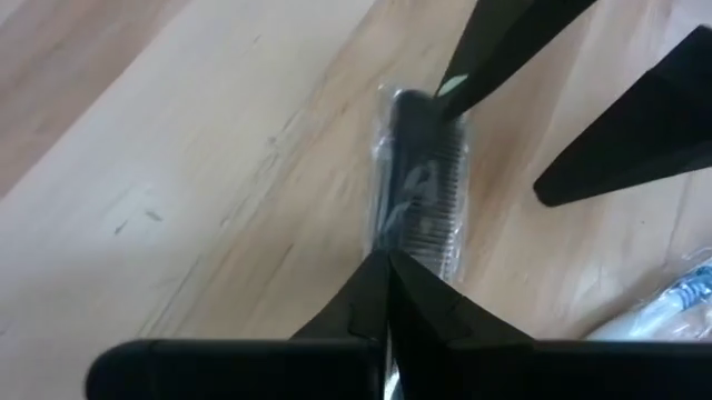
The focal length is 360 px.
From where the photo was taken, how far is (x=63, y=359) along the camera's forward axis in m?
0.09

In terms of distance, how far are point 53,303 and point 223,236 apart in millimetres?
43

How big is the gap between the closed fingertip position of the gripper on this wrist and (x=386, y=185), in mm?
29

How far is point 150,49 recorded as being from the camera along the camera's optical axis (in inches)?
4.15

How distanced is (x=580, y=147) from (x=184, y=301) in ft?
0.46

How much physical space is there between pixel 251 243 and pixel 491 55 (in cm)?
8.4

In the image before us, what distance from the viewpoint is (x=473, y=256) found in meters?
0.13

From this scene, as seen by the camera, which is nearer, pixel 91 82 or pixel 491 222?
pixel 91 82

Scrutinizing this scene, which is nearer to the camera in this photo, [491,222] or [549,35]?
[549,35]

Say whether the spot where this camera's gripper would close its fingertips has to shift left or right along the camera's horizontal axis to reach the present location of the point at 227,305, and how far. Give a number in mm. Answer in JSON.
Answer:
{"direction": "left", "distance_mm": 48}

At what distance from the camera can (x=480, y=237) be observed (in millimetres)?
137

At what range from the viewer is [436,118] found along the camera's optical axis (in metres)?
0.13

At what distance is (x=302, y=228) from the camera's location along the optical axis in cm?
11.4

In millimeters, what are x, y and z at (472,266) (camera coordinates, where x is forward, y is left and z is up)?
(134, -42, -23)

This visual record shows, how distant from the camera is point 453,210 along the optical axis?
130 millimetres

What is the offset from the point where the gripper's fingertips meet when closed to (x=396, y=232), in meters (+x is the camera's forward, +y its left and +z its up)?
(0.012, -0.003, 0.009)

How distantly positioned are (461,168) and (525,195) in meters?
0.03

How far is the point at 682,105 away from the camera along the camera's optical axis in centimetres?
11.1

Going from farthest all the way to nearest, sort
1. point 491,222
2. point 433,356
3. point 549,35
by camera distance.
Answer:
point 491,222 → point 549,35 → point 433,356

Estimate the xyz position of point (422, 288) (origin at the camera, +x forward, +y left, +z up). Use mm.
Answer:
(78, -14, -18)

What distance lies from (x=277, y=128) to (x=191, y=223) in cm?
3.9

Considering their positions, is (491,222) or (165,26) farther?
(491,222)

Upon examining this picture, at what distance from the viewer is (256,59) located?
11.6 cm

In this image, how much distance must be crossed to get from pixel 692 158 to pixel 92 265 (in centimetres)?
17.4

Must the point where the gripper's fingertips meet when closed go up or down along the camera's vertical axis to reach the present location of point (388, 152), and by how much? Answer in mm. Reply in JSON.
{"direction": "up", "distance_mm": 37}

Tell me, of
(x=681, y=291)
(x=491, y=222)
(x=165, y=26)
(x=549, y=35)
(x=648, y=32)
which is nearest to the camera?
(x=549, y=35)

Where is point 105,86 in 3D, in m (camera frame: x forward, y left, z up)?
(0.100, 0.071, 0.033)
